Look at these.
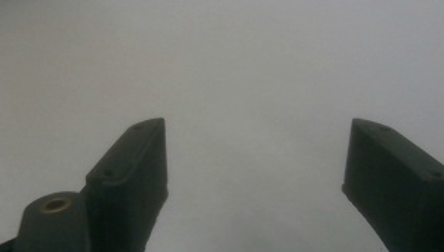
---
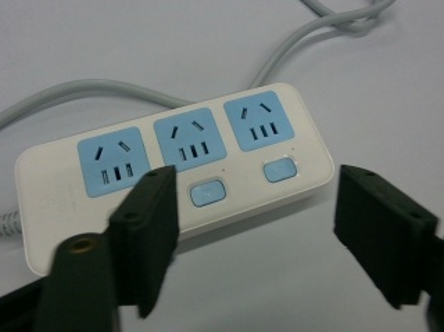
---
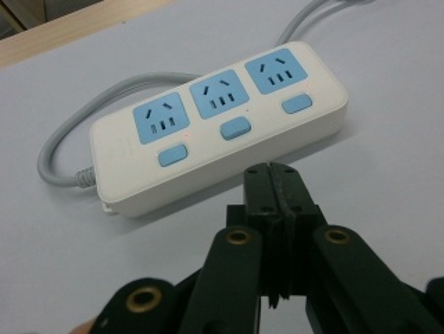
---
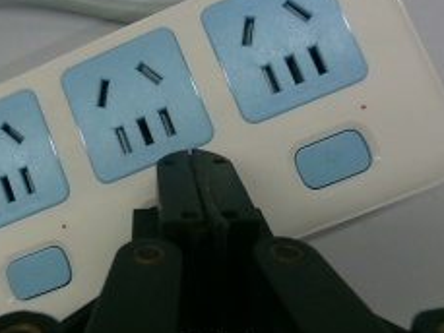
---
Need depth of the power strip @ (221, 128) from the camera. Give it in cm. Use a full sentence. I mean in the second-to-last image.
The camera depth at the power strip @ (221, 128) is 18.8 cm.
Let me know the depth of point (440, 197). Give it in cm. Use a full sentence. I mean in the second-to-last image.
Seen from the camera, point (440, 197) lies at a depth of 17.1 cm.
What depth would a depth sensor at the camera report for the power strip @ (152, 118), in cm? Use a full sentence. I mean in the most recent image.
In camera coordinates, the power strip @ (152, 118) has a depth of 11.2 cm.
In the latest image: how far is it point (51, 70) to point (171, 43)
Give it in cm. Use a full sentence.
Measured point to point, point (51, 70) and point (171, 43) are 3.5 cm apart.
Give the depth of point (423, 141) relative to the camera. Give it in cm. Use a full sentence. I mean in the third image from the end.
The image puts point (423, 141) at a depth of 21.5 cm.
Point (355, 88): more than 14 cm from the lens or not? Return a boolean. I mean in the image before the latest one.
true
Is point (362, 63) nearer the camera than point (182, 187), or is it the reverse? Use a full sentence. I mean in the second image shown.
Of point (362, 63) and point (182, 187), nearest the camera position is point (182, 187).
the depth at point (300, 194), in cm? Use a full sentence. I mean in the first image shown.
Seen from the camera, point (300, 194) lies at a depth of 17.4 cm.
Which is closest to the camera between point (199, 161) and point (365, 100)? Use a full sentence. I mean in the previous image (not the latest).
Checking point (199, 161) against point (365, 100), the one with less depth is point (199, 161).
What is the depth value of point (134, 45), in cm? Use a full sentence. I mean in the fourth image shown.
The z-distance from the camera to point (134, 45) is 11.2 cm.
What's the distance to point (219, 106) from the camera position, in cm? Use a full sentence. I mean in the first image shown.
Point (219, 106) lies at roughly 21.4 cm from the camera.
